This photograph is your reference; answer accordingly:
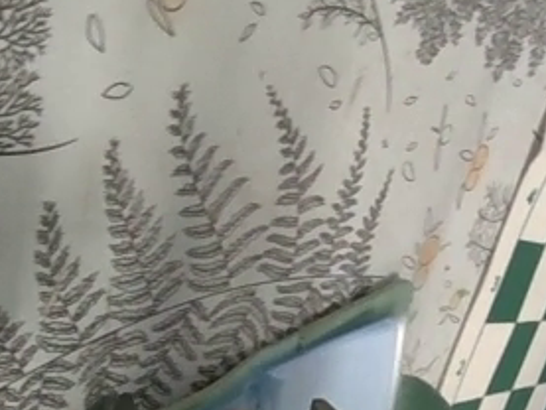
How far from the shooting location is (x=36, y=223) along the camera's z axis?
0.15 meters

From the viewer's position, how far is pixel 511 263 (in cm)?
35.2

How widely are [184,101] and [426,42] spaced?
0.09 metres

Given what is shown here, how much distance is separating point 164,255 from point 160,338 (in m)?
0.02

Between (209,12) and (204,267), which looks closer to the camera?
(209,12)

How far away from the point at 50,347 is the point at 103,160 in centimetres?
3.9

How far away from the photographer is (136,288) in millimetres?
181

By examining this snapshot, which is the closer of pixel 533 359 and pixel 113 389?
pixel 113 389

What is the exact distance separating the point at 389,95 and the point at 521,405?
262 mm

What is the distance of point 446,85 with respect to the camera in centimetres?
26.1

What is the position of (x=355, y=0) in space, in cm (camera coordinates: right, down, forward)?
(1.9, -4.8, 21.1)

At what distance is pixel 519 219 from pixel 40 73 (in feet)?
0.79

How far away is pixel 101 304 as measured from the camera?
0.17 m

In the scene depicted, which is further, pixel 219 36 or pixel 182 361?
pixel 182 361

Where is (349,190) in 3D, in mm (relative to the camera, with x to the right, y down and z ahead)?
(21, -3, 237)

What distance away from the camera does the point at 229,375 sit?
0.22 meters

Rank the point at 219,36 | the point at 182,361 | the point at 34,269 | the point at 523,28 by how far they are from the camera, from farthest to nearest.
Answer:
the point at 523,28 > the point at 182,361 > the point at 219,36 > the point at 34,269

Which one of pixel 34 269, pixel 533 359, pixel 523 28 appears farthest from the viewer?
pixel 533 359

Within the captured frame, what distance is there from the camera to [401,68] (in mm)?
238

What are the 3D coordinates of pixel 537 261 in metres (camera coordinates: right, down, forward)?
(0.115, 0.025, 0.377)

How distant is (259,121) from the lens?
0.643 feet

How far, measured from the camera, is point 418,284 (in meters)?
0.29
